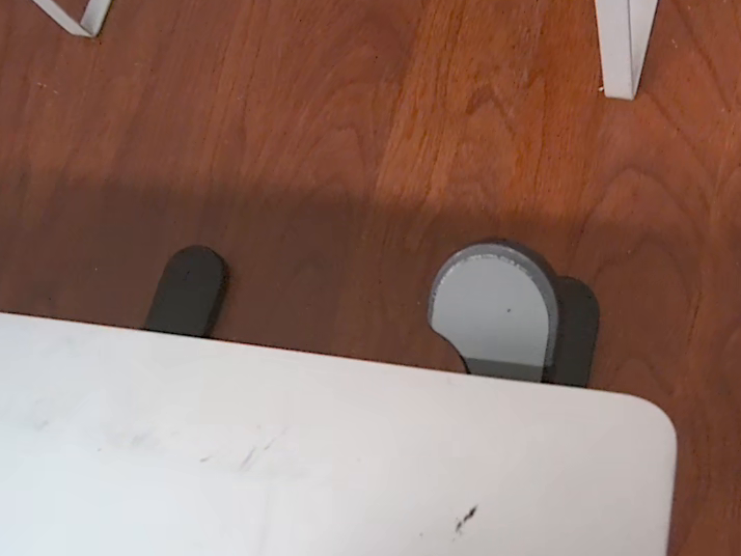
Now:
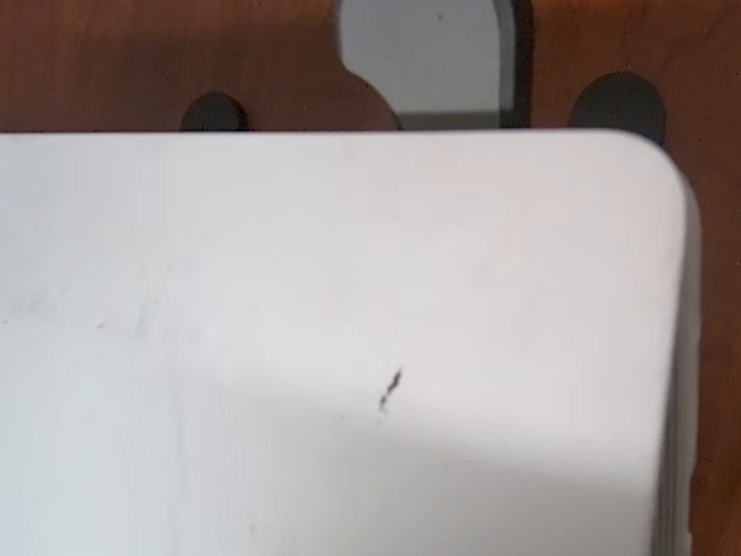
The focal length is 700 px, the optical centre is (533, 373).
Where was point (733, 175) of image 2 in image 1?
[650, 364]
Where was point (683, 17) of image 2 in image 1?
[612, 239]
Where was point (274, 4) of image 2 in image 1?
[259, 176]
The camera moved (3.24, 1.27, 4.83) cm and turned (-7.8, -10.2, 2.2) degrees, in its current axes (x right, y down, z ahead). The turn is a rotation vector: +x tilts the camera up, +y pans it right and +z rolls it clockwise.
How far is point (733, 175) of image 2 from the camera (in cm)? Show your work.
Same point in image 1: (650, 364)
Lens distortion: small, but non-square pixels can throw off triangulation
Depth by eye ~ 20.7 cm
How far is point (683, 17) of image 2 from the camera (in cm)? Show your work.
Same point in image 1: (612, 239)
Lens distortion: small, but non-square pixels can throw off triangulation
Depth by eye ~ 21.9 cm
